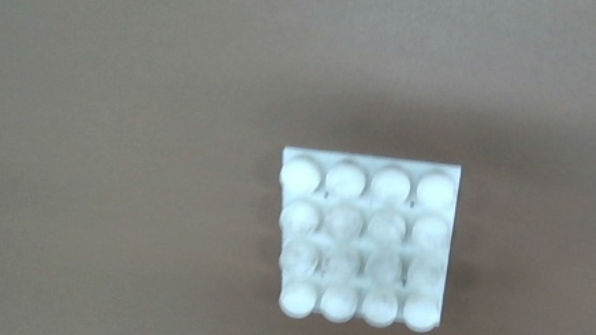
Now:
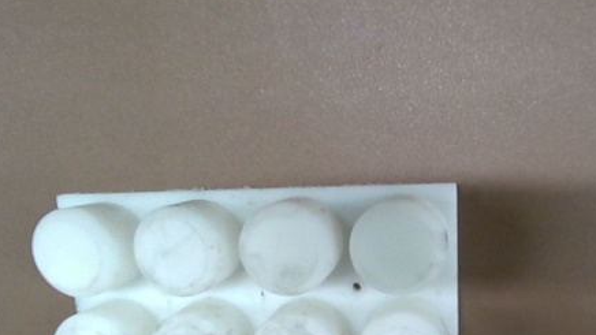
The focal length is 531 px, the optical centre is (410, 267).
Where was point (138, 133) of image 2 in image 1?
[324, 124]
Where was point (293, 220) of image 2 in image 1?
[396, 176]
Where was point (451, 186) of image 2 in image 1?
[459, 167]
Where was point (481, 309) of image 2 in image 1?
[464, 220]
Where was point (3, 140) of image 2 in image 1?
[258, 118]
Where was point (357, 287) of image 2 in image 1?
[415, 205]
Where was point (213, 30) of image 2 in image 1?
[367, 87]
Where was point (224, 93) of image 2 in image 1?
[367, 114]
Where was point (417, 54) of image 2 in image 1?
[454, 111]
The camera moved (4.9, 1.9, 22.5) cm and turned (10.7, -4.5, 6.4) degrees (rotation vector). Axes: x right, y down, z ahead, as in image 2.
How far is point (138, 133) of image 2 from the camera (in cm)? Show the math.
Same point in image 1: (324, 124)
Lens distortion: small
Corrected for the turn = (324, 124) rotated by (-10.7, 4.5, -6.4) degrees = (359, 235)
Disparity in x = 359 − 138 = 221 px
Pixels from centre = 359 − 410 = -51 px
Depth = (focal length × move right − pixels from centre × move ahead) / disparity = (531 × 4.9 − (-51) × 22.5) / 221 = (2601.9 − (-1147.5)) / 221 = 3749.4 / 221 = 17.0 cm
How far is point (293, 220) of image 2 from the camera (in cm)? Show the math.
Same point in image 1: (396, 176)
Lens distortion: small
Corrected for the turn = (396, 176) rotated by (-10.7, 4.5, -6.4) degrees = (433, 276)
Disparity in x = 433 − 293 = 140 px
Pixels from centre = 433 − 410 = 23 px
Depth = (focal length × move right − pixels from centre × move ahead) / disparity = (531 × 4.9 − 23 × 22.5) / 140 = (2601.9 − 517.5) / 140 = 2084.4 / 140 = 14.9 cm
